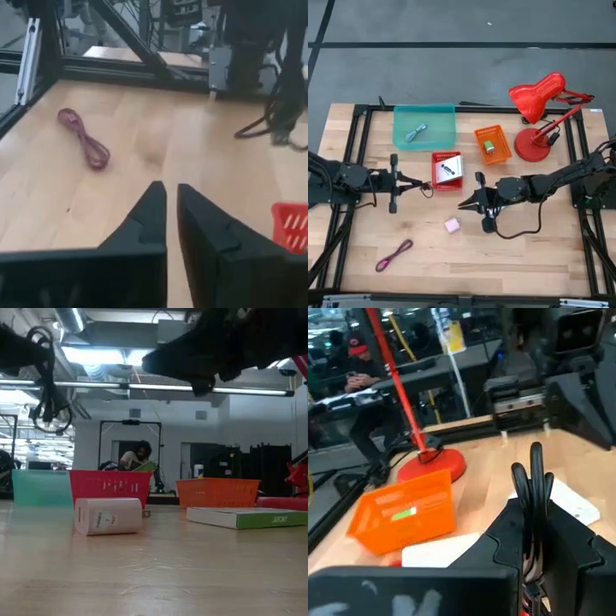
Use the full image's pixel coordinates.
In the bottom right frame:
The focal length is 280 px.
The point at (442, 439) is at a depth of 75.6 cm.
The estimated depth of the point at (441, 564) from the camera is 28.6 cm.
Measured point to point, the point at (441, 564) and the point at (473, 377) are 83.7 cm apart.
